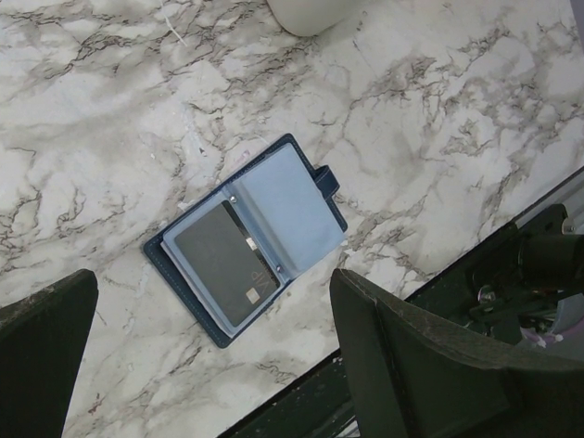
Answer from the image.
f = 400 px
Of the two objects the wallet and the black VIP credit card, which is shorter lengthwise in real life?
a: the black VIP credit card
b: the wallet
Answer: a
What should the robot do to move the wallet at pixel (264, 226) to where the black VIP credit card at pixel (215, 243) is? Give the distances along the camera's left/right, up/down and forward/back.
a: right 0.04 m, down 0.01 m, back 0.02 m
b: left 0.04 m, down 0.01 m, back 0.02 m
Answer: b
